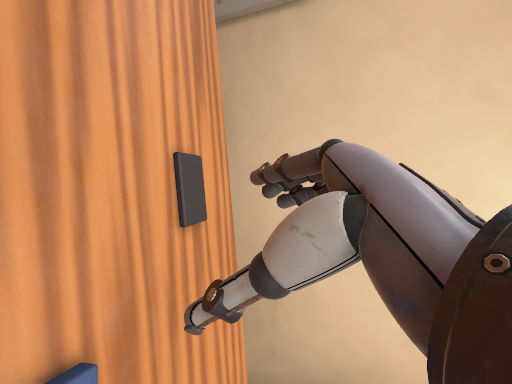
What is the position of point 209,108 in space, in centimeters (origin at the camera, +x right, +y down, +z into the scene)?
(-11.6, -20.9, 63.7)

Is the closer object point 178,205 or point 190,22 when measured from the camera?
point 178,205

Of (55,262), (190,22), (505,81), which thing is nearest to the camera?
(55,262)

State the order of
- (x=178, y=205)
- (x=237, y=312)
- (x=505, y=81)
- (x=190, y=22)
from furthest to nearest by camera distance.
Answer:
(x=505, y=81) > (x=190, y=22) > (x=178, y=205) > (x=237, y=312)

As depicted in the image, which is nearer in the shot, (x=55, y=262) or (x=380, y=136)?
(x=55, y=262)

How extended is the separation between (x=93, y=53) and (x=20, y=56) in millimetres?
93

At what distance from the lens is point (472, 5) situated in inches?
50.84

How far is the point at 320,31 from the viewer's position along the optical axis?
1494mm

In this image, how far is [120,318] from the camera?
1.076 feet

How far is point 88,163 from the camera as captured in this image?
301 mm

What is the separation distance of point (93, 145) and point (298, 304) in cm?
157.7

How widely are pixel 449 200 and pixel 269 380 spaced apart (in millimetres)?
2041

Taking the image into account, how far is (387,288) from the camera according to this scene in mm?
62

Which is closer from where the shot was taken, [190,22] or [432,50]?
[190,22]

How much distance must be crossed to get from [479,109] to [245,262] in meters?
1.554

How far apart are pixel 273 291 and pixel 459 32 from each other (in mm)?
1819

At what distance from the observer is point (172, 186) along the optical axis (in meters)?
0.460

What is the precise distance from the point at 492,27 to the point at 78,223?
6.242 feet

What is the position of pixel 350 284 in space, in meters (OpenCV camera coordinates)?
(0.563, 0.551, 1.516)

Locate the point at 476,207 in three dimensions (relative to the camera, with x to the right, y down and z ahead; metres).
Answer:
(1.149, 0.081, 1.328)

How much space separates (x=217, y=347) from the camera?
57.9 centimetres

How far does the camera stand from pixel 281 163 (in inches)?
5.85

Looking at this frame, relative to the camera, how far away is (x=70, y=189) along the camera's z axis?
0.278 m
